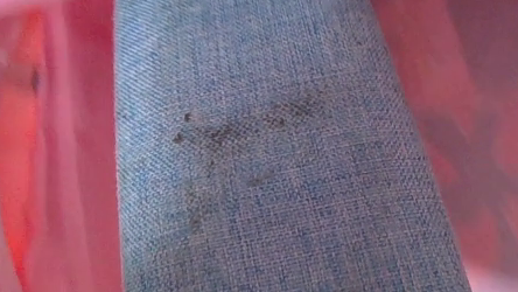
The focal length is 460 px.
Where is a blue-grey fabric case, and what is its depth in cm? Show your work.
Position in the image: (274, 243)
Opposite edges: (120, 208), (434, 183)
Apparent size = √((434 − 120)² + (208 − 183)²) = 315 px
Physical size ≈ 6.1 cm
Depth = focal length × physical size ÷ apparent size = 460 × 6.1 ÷ 315 = 8.9 cm
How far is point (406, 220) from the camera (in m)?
0.09
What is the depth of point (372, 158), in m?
0.09
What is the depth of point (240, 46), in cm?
9.9
